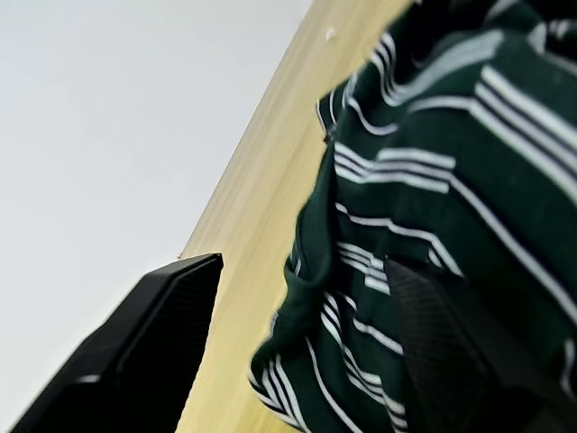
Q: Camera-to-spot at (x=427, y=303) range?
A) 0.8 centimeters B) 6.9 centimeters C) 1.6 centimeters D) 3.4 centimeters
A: B
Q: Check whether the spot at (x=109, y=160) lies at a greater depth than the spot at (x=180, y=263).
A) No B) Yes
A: B
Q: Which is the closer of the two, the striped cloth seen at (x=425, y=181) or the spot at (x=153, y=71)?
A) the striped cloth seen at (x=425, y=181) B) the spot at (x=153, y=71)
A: A
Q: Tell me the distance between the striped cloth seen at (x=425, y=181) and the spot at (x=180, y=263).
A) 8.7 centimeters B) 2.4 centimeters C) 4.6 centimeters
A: A
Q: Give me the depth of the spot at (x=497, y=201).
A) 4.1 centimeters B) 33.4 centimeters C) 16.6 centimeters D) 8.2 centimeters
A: D
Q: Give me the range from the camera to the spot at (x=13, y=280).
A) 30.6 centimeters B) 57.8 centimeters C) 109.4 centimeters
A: B
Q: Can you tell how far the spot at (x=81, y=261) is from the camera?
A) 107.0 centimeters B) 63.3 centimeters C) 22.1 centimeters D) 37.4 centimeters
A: B
